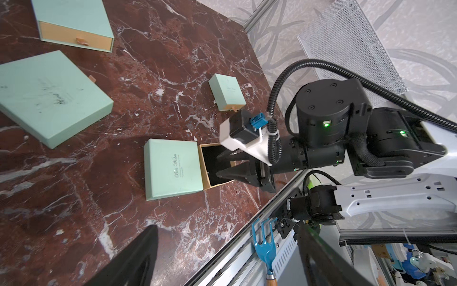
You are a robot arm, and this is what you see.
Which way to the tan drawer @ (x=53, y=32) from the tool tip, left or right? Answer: Left.
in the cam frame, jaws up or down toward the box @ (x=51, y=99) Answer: Up.
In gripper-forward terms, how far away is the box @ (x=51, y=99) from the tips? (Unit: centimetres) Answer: Approximately 14.2 cm.
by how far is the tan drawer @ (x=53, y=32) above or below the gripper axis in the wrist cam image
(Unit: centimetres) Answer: 11.8 cm up.
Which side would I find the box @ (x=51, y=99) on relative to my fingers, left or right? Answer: Left.
